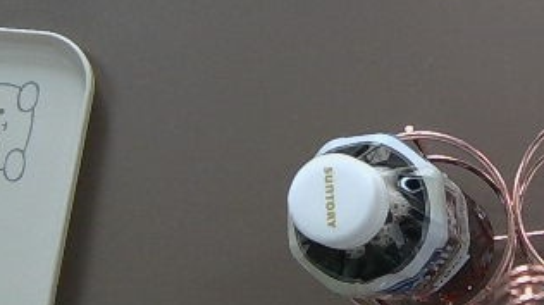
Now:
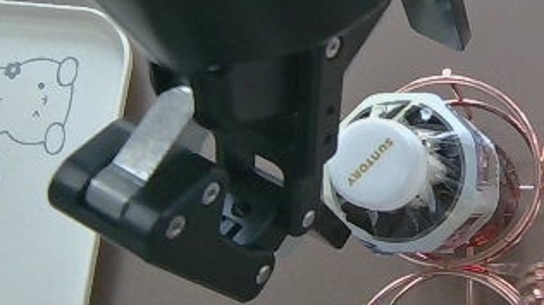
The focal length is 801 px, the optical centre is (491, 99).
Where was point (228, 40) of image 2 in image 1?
moved
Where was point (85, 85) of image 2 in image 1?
[45, 110]
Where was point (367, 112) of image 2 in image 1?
[326, 153]
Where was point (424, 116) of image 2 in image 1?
[384, 154]
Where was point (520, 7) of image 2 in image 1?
[489, 29]
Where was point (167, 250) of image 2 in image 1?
moved
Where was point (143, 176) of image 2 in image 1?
moved
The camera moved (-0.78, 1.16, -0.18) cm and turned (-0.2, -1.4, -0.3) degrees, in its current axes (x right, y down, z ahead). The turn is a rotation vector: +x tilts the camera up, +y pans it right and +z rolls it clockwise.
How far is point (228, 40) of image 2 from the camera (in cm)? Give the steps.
In image 1: it moved, so can't triangulate
Depth by eye ≈ 14.5 cm
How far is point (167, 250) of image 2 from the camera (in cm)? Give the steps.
In image 1: it moved, so can't triangulate
Depth by eye ≈ 20.3 cm
